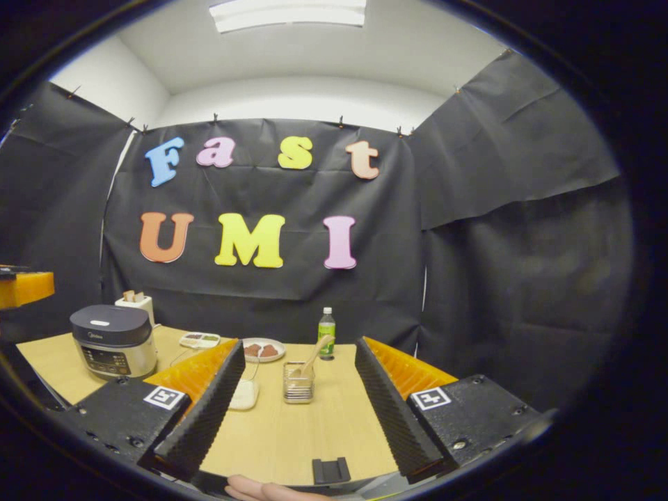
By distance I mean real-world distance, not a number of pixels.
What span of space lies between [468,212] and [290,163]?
952 mm

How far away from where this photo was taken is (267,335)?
1.04 metres

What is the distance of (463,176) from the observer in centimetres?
83.3

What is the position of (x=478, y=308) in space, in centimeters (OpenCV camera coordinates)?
(62.4, 26.5, 76.6)

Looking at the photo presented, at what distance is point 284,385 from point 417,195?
47.92 inches

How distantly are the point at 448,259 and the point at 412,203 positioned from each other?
1.374 ft

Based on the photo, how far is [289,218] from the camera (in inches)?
45.20

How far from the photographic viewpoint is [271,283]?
108.5 centimetres

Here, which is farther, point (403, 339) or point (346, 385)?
point (403, 339)

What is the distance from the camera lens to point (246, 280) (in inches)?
41.70

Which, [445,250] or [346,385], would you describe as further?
[445,250]

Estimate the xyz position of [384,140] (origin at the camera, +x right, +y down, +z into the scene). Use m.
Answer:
(0.352, -0.794, 1.253)

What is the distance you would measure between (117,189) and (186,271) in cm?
77.6

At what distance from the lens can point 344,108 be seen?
1.28 metres

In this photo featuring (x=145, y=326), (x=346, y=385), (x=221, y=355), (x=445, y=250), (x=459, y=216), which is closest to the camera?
(x=221, y=355)

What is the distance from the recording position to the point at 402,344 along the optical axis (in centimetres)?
110.0

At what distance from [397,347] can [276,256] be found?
872 mm

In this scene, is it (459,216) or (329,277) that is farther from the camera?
(329,277)

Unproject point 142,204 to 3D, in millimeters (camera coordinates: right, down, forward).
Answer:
(-1076, -315, 895)

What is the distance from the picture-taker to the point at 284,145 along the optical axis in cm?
114.2

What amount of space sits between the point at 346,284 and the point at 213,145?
1.19m

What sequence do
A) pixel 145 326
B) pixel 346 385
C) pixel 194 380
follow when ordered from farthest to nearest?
pixel 346 385, pixel 145 326, pixel 194 380

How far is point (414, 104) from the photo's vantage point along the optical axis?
170.2 centimetres
